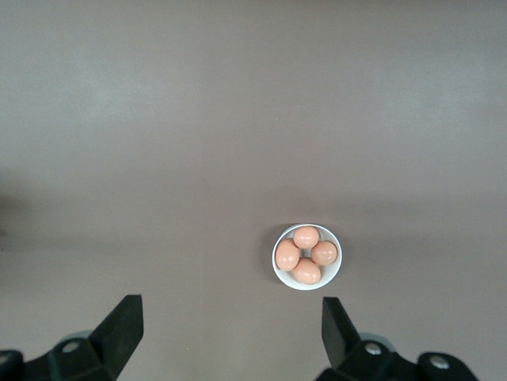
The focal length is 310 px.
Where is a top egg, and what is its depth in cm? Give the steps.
Pixel: (305, 234)
Edges: (293, 237), (318, 237)
Size in the image = 318 − 293 = 25 px
Physical size ≈ 4.2 cm
Depth = focal length × physical size / size in the image = 310 × 4.2 / 25 = 52.1 cm
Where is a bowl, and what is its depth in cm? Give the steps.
Pixel: (328, 271)
Edges: (272, 257), (341, 257)
Size in the image = 341 − 272 = 69 px
Physical size ≈ 12.0 cm
Depth = focal length × physical size / size in the image = 310 × 12.0 / 69 = 53.9 cm
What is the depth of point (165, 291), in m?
0.57
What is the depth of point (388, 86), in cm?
51.6
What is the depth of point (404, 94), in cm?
51.9
